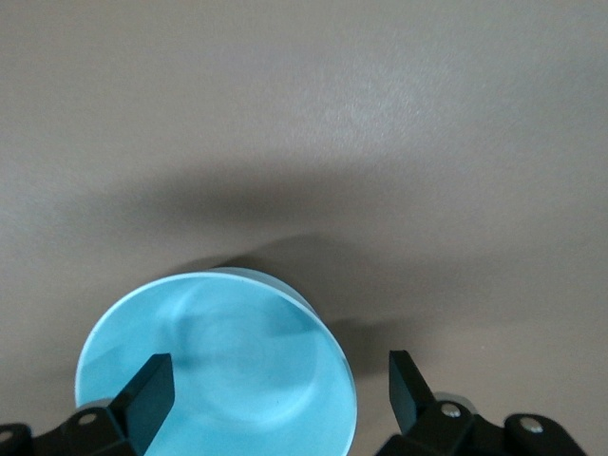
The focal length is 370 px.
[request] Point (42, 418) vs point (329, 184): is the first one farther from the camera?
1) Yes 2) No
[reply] 1)
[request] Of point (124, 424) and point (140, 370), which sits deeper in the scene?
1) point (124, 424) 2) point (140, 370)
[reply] 2)
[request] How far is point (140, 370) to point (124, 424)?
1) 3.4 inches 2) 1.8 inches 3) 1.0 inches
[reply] 3)
